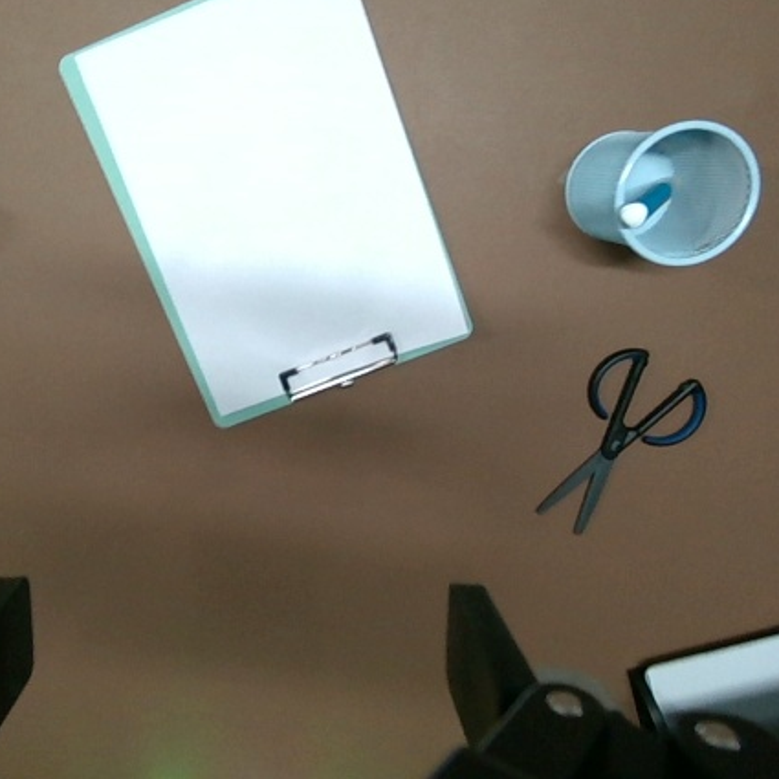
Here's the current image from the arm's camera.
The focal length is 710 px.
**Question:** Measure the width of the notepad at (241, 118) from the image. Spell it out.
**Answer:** Twenty-two centimetres.

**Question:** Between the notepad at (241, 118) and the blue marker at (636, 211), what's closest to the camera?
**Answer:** The blue marker.

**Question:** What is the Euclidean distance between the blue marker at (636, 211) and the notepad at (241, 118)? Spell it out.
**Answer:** Twenty-eight centimetres.

